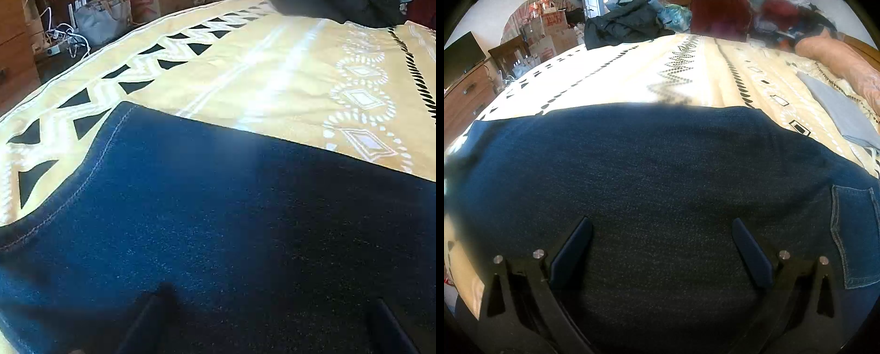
Question: Is the point at (394, 56) or the yellow patterned bedspread at (318, 84) the nearer one?
Answer: Between the point at (394, 56) and the yellow patterned bedspread at (318, 84), the one that comes first in depth is the yellow patterned bedspread at (318, 84).

Question: Guess how far the point at (435, 324) is from the lens. Answer in cm. Round it.
Answer: Relative to the camera, the point at (435, 324) sits at a depth of 8 centimetres.

Question: Is the point at (410, 255) more in the foreground than the point at (66, 217)?
Answer: Yes.

Question: Distance to the point at (313, 206) exceeds distance to the point at (308, 350) by how much? Answer in cm. Round it.
Answer: Along the optical axis, the point at (313, 206) lies beyond the point at (308, 350) by 5 centimetres.

Question: How far is the point at (130, 276) from me, looking through this camera? Answer in cm. Round it.
Answer: The point at (130, 276) sits 12 centimetres from the camera.

Question: what's the real distance the yellow patterned bedspread at (318, 84) to the point at (308, 350)
Answer in cm. Round it.
Answer: From the yellow patterned bedspread at (318, 84) to the point at (308, 350) it is 26 centimetres.

Question: What distance separates the point at (410, 255) from the point at (66, 217)? Answer in cm. Round it.
Answer: The direct distance between the point at (410, 255) and the point at (66, 217) works out to 17 centimetres.

